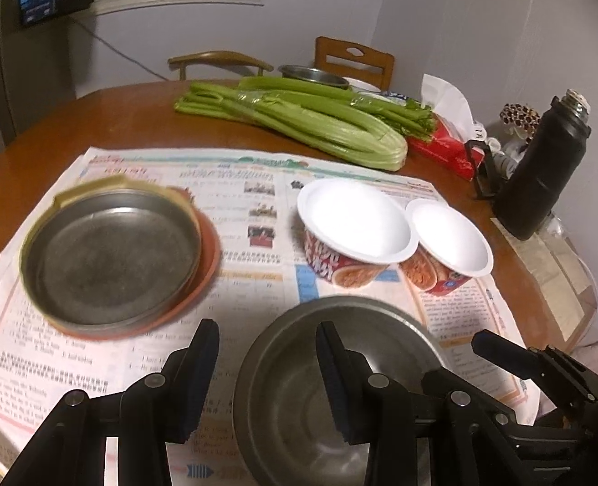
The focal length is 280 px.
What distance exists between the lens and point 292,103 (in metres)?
0.411

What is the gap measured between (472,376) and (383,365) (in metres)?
0.104

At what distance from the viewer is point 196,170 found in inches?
12.45

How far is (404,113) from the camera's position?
1.360ft

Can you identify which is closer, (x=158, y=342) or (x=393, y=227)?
(x=158, y=342)

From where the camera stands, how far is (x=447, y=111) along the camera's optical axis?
1.544 ft

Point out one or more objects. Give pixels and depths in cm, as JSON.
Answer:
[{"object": "printed paper sheet", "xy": [230, 180], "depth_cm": 31.2}]

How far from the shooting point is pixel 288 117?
39.1 centimetres

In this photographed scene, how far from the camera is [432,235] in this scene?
28.7cm

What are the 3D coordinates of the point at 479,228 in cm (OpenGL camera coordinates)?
(29.3, 2.6, -38.5)

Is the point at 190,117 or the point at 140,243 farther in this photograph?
the point at 190,117

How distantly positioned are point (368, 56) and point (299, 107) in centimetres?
105.1

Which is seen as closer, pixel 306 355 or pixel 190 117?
pixel 306 355

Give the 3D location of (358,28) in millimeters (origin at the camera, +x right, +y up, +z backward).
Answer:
(353, 1155, -1173)

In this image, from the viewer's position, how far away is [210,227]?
0.221m

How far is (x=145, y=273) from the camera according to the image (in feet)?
0.596

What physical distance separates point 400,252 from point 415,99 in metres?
1.198

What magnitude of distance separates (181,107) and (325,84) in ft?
0.970
